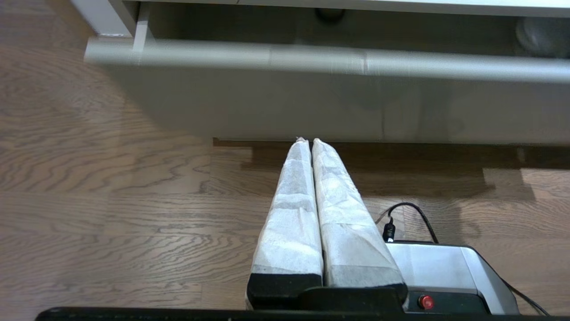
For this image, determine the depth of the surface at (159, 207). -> 0.91 metres
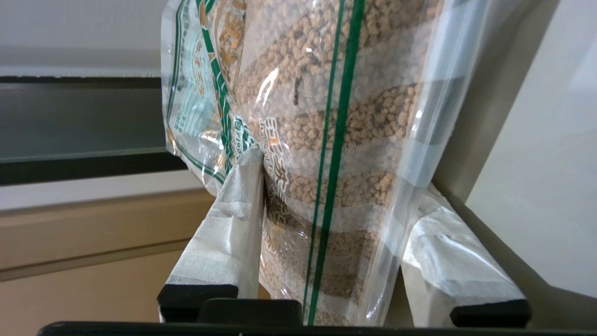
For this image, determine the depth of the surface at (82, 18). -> 0.32 metres
